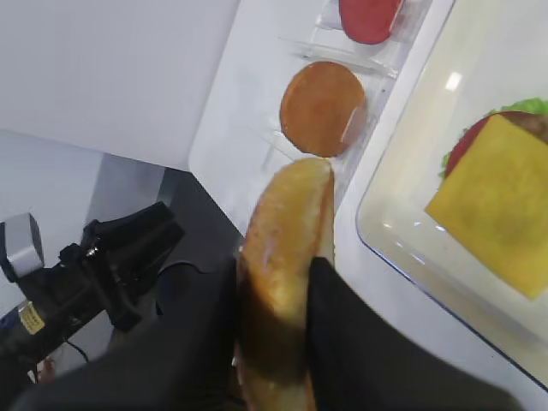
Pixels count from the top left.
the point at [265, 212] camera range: 11.9 cm
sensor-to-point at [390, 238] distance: 39.5 cm
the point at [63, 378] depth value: 5.9 cm
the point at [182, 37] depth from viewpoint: 78.7 cm
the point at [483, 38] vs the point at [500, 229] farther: the point at [483, 38]
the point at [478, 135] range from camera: 29.1 cm
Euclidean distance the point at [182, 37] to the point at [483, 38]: 57.8 cm
